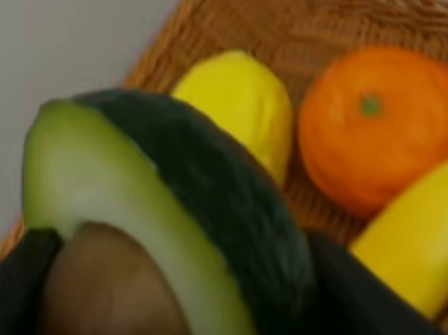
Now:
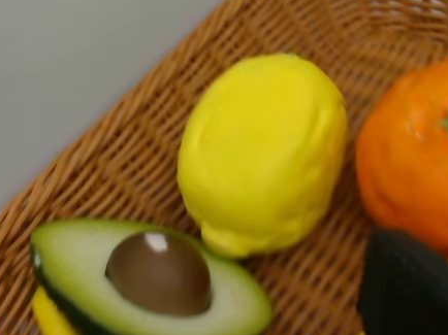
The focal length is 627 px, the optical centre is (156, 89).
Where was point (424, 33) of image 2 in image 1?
[352, 10]
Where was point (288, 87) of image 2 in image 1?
[235, 88]
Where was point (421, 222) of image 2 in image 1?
[350, 189]
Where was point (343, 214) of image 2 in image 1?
[296, 180]
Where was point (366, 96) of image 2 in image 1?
[308, 72]
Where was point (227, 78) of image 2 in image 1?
[185, 86]
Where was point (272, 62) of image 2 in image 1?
[220, 67]
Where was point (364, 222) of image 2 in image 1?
[314, 184]
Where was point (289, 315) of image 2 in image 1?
hidden
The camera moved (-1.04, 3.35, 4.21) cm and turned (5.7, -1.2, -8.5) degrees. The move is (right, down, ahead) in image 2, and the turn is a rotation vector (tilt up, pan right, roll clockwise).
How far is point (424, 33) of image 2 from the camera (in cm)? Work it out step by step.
In image 1: (352, 10)
Lens distortion: small
Without the rotation = (352, 10) rotated by (-5.7, 1.2, 8.5) degrees = (370, 103)
Parallax in y = 103 - 33 = 70 px
Pixels from centre = 103 - 89 = 14 px
Depth = (focal length * move down - pixels from centre * move ahead) / parallax = (627 * 3.35 - 14 * 4.21) / 70 = (2100.45 - 58.94) / 70 = 2041.51 / 70 = 29.2 cm
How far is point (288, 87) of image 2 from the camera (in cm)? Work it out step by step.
In image 1: (235, 88)
Lens distortion: small
Without the rotation = (235, 88) rotated by (-5.7, 1.2, 8.5) degrees = (243, 163)
Parallax in y = 163 - 87 = 76 px
Pixels from centre = 163 - 89 = 74 px
Depth = (focal length * move down - pixels from centre * move ahead) / parallax = (627 * 3.35 - 74 * 4.21) / 76 = (2100.45 - 311.54) / 76 = 1788.91 / 76 = 23.5 cm
